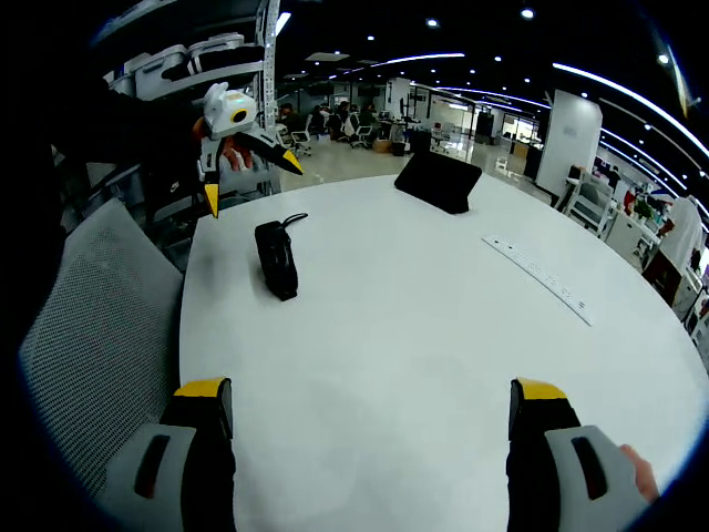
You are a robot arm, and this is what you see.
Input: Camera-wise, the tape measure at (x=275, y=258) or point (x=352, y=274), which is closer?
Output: The tape measure at (x=275, y=258)
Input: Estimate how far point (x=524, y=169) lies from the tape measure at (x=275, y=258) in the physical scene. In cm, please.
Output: 595.2 cm
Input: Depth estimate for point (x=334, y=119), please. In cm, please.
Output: 463.0 cm
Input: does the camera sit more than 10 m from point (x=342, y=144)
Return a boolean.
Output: False
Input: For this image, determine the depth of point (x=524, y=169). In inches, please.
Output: 163.6 in
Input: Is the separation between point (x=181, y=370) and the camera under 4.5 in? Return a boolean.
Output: False
